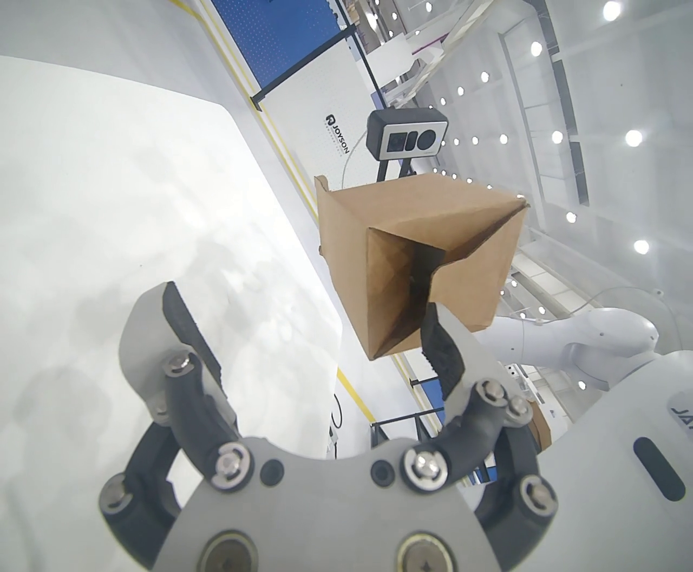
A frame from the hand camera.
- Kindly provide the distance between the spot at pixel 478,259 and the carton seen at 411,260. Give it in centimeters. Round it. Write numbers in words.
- three centimetres
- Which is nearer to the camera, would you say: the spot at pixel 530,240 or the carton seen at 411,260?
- the carton seen at 411,260
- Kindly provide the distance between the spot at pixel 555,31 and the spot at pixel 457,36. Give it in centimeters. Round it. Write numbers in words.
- one hundred fifty-three centimetres
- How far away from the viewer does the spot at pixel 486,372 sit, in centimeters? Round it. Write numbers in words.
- nine centimetres
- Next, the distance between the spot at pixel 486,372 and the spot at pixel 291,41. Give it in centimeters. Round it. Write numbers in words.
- three hundred twenty-seven centimetres
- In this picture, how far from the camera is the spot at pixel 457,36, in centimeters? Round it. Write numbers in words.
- three hundred ninety-four centimetres
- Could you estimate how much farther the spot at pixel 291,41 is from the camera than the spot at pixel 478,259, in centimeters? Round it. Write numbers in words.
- two hundred eighteen centimetres
